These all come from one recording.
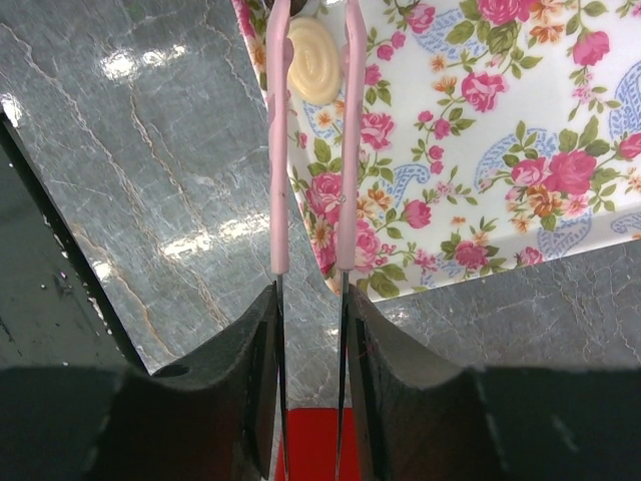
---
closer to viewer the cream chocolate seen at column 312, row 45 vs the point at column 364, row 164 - The cream chocolate seen at column 312, row 45.
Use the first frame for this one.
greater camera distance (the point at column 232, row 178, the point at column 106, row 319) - The point at column 106, row 319.
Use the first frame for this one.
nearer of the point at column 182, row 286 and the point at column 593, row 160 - The point at column 593, row 160.
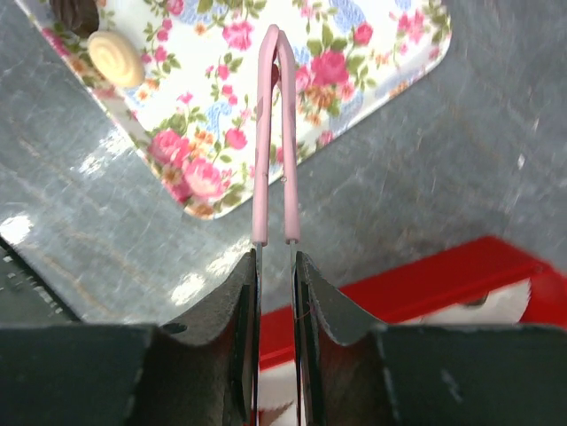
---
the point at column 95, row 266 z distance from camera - 26.8 cm.
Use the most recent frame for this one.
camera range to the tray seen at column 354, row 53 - 23.0 cm.
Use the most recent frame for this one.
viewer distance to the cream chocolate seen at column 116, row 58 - 21.6 cm.
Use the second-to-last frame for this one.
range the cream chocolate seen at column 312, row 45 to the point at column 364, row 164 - 6.0 cm.
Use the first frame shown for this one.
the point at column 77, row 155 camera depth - 20.4 cm.
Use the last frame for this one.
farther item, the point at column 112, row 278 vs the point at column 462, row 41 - The point at column 112, row 278.
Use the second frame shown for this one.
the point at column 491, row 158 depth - 25.3 cm.
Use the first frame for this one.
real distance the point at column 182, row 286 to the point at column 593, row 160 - 23.1 cm.
